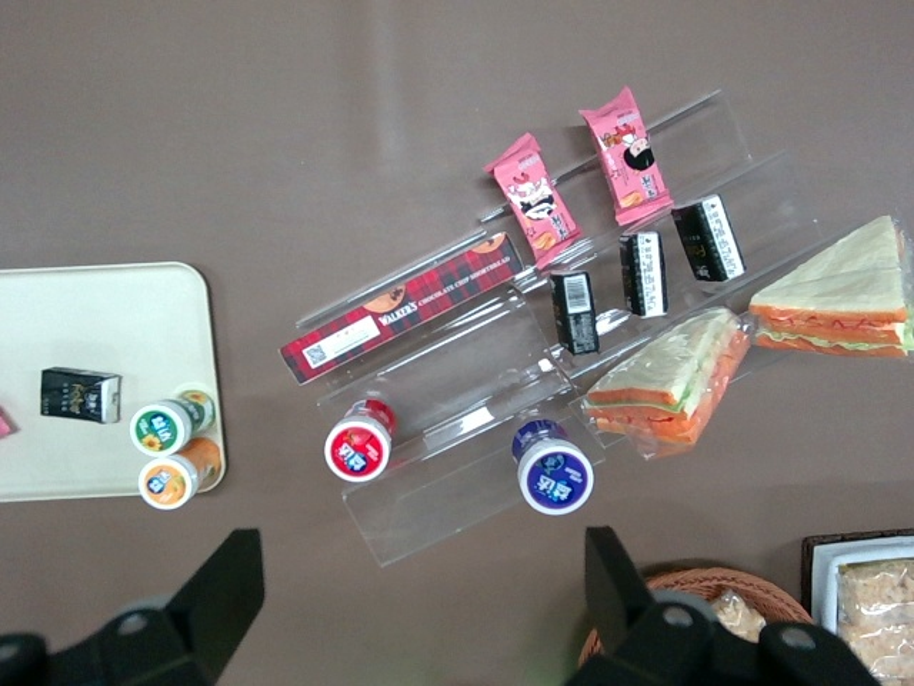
the sandwich at (661, 396) width estimate - 8.1 cm.
sensor-to-sandwich at (661, 396) distance - 38.0 cm.
